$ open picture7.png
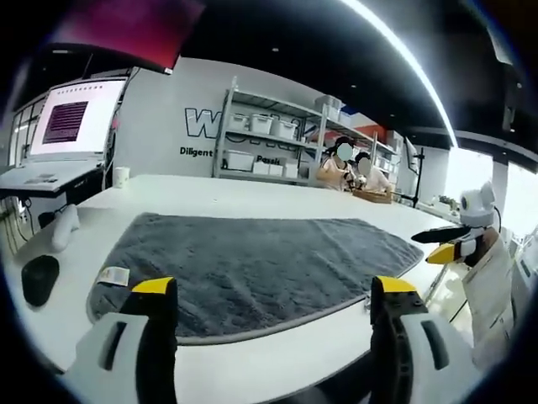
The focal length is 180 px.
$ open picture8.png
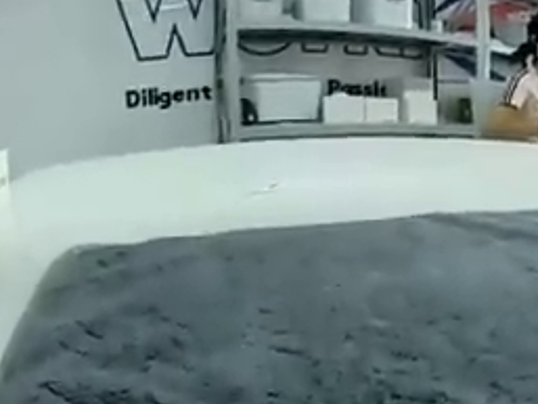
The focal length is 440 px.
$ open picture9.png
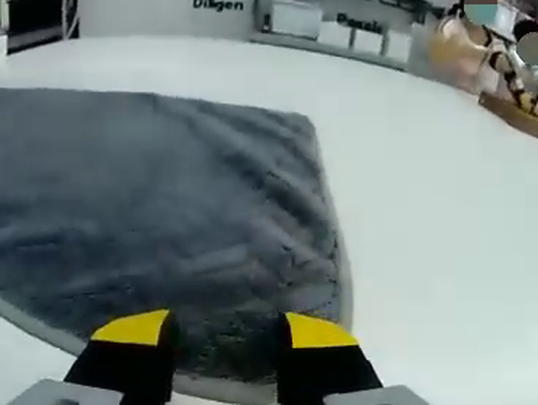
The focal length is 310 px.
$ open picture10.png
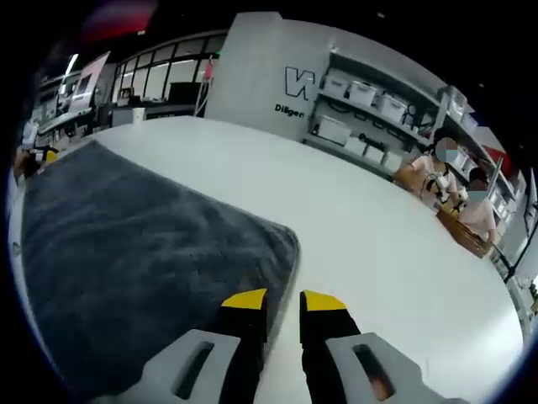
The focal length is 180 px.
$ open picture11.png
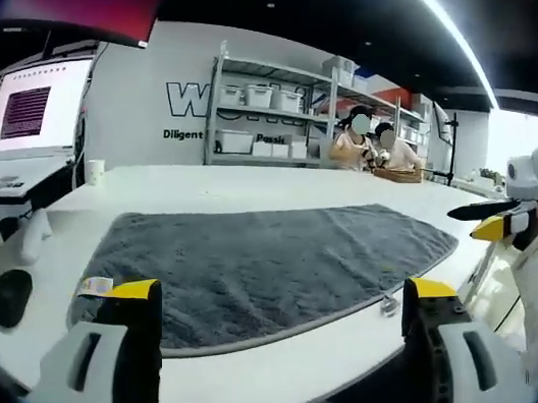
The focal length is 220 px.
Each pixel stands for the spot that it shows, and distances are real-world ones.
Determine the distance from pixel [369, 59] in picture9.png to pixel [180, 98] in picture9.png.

around 221 centimeters

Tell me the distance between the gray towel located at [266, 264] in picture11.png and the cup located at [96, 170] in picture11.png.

around 69 centimeters

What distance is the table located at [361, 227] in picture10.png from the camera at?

around 31 centimeters

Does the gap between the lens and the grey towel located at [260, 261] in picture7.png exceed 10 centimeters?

yep

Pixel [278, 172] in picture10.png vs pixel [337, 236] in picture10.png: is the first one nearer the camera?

nope

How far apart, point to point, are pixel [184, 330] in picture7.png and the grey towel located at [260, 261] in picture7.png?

around 17 centimeters

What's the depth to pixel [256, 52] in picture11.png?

around 256 centimeters

